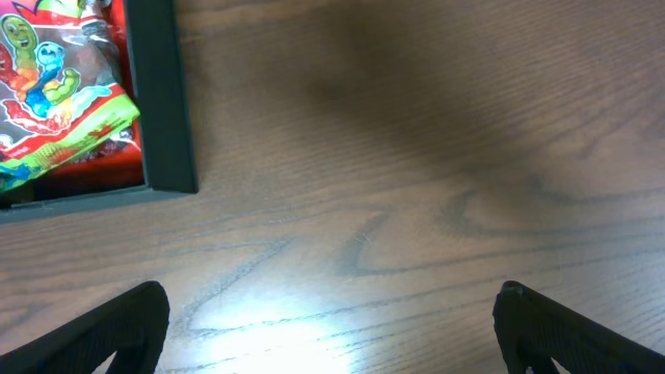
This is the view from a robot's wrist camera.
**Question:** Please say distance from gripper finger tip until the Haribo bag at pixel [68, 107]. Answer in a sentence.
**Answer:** Distance from the claw tips to the Haribo bag at pixel [68, 107] is estimated at 18.5 centimeters.

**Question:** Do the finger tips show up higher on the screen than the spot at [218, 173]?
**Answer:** No.

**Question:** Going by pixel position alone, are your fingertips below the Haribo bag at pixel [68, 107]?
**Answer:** Yes.

